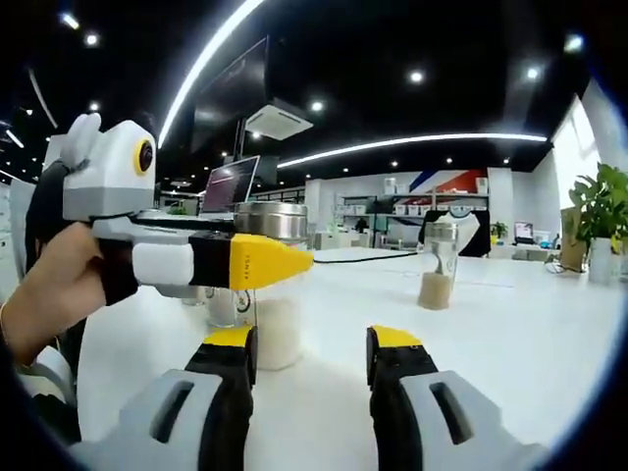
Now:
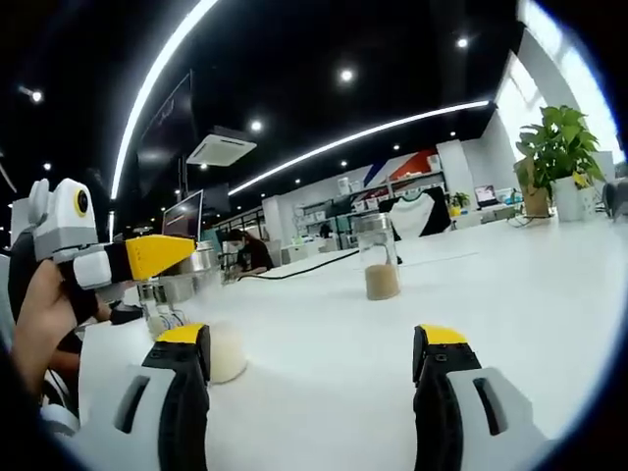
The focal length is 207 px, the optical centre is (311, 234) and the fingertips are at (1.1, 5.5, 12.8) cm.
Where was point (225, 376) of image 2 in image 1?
[279, 363]
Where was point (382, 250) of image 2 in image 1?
[434, 259]
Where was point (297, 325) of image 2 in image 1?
[352, 317]
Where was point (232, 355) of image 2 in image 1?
[287, 341]
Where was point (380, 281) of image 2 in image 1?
[434, 290]
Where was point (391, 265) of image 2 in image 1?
[446, 277]
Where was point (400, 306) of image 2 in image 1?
[450, 320]
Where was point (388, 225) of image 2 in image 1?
[455, 236]
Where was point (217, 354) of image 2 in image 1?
[270, 339]
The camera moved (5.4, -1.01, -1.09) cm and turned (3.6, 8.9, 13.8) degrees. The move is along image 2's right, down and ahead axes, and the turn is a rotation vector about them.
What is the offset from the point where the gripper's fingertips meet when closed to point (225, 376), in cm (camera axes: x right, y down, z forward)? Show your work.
Same point in image 1: (279, 363)
Lens distortion: too large to triangulate
Depth by eye ≈ 13.6 cm
Right of the camera ≈ -7.5 cm
Down from the camera ≈ 12.2 cm
From the fingertips = (right, down, depth) - fingertips = (-7.5, 12.2, 13.6) - (1.1, 5.5, 12.8) = (-8.6, 6.7, 0.8) cm
Between the fingers? no
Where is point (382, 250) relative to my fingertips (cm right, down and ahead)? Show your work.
Same point in image 1: (434, 259)
Lens distortion: too large to triangulate
Depth by eye ≈ 27.7 cm
Right of the camera ≈ 9.9 cm
Down from the camera ≈ 2.2 cm
From the fingertips = (right, down, depth) - fingertips = (9.9, 2.2, 27.7) - (1.1, 5.5, 12.8) = (8.8, -3.3, 14.9) cm
Between the fingers? no
